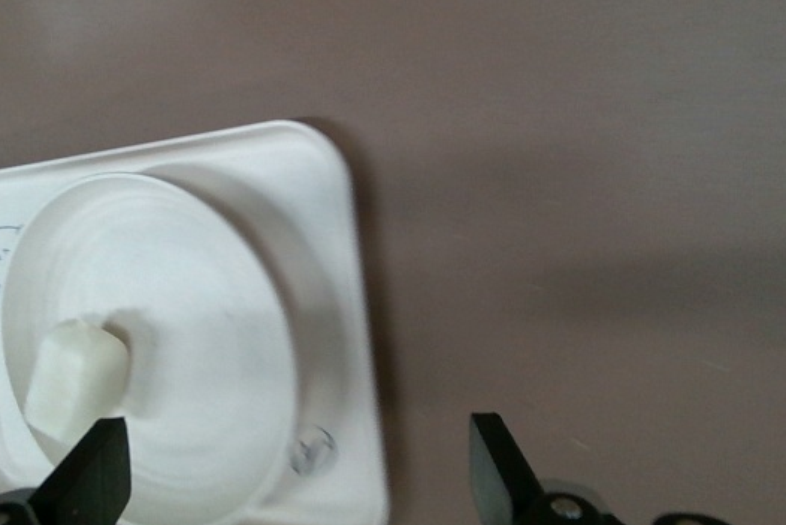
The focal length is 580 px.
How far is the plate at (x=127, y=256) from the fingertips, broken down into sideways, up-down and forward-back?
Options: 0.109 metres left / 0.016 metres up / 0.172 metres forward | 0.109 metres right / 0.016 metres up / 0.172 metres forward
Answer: 0.109 metres left / 0.016 metres up / 0.172 metres forward
